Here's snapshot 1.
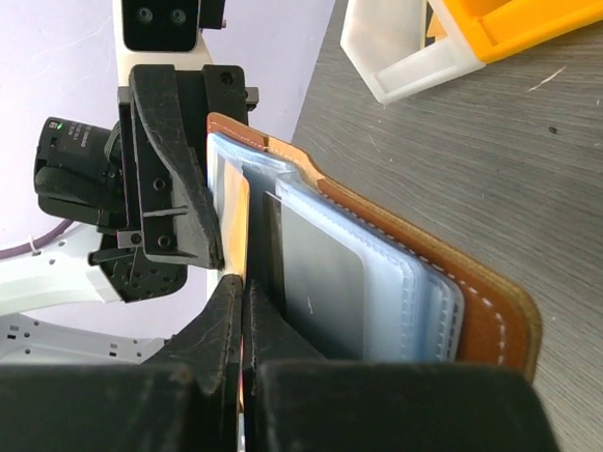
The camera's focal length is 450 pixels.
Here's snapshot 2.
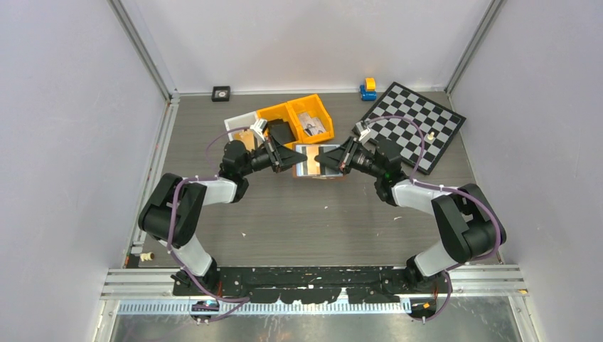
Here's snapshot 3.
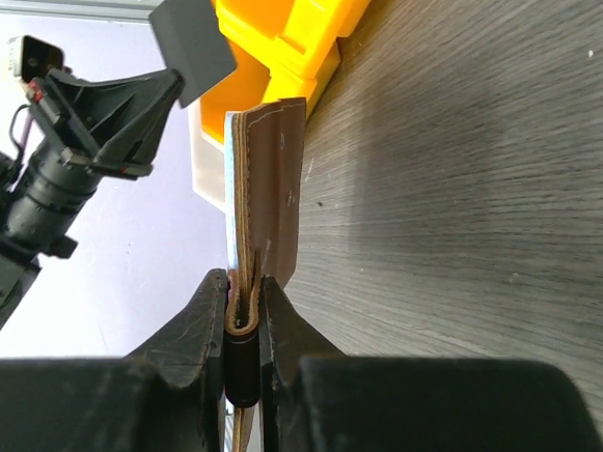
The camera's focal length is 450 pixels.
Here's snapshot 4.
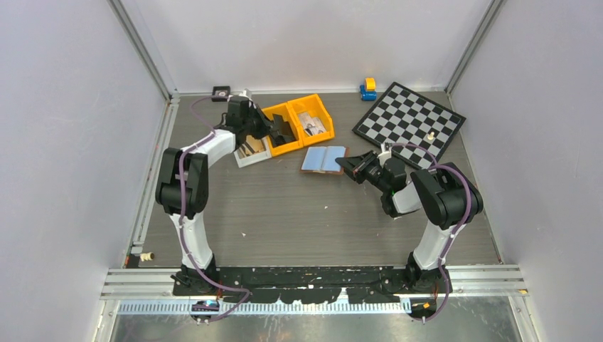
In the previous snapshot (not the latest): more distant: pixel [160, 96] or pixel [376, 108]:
pixel [160, 96]
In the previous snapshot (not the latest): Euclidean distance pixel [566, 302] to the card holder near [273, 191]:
9.5cm
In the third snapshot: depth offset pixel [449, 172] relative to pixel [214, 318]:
9.3cm
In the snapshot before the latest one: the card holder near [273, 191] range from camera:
14.7cm
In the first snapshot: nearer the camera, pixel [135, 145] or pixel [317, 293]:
pixel [317, 293]
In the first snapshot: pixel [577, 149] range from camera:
26.7cm
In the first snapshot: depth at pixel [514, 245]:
29.2cm
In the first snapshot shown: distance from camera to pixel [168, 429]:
3.3cm
